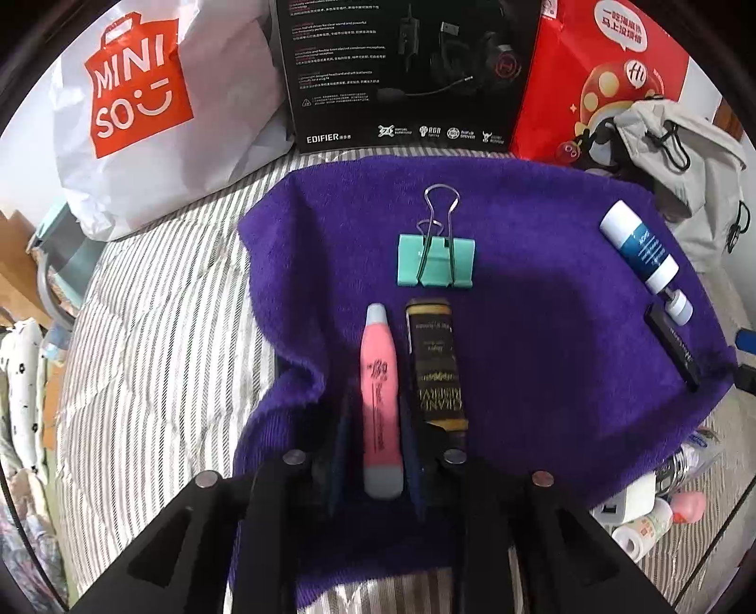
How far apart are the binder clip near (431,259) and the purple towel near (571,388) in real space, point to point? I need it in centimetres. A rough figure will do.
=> 11
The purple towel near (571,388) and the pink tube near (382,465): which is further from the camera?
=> purple towel
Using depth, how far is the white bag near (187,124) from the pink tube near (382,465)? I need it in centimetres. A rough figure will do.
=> 23
